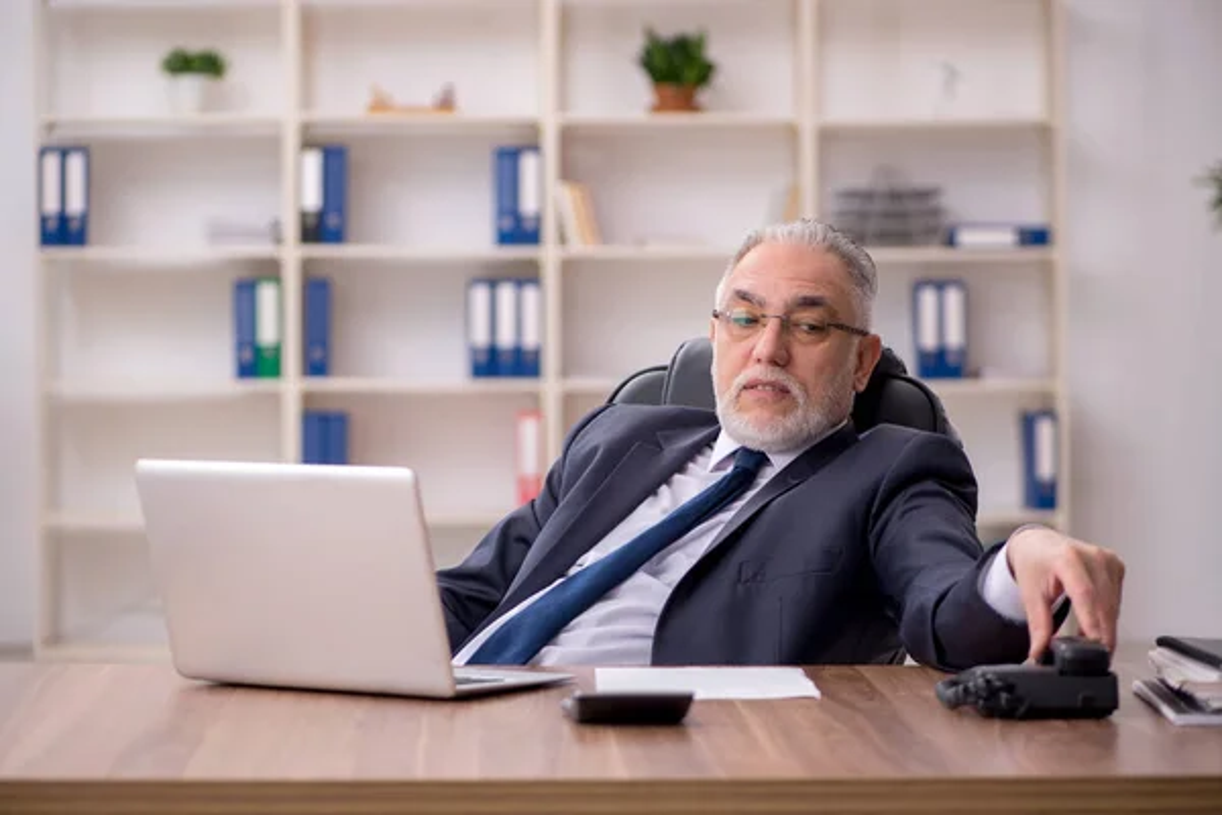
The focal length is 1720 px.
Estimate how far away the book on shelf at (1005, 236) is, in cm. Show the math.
Endpoints: (946, 236), (1052, 236)
Actual span: about 32.0 cm
Span in pixels = 1052 - 946 = 106 px
Distance from the camera = focal length * actual span / span in pixels = 1720 * 32.0 / 106 = 519.2 cm
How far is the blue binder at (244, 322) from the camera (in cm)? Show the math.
Endpoints: (245, 278), (244, 378)
Actual span: about 30.3 cm
Span in pixels = sqrt((245 - 244)^2 + (378 - 278)^2) = 100 px
Distance from the camera = focal length * actual span / span in pixels = 1720 * 30.3 / 100 = 521.2 cm
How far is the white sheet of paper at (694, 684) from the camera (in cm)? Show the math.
Endpoints: (594, 682), (814, 684)
Actual span: about 21.3 cm
Span in pixels = sqrt((814 - 594)^2 + (684 - 682)^2) = 220 px
Distance from the camera = focal length * actual span / span in pixels = 1720 * 21.3 / 220 = 166.5 cm
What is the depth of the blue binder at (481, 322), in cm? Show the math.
Endpoints: (480, 278), (480, 377)
Actual span: about 29.7 cm
Span in pixels = 377 - 278 = 99 px
Distance from the camera = focal length * actual span / span in pixels = 1720 * 29.7 / 99 = 516.0 cm
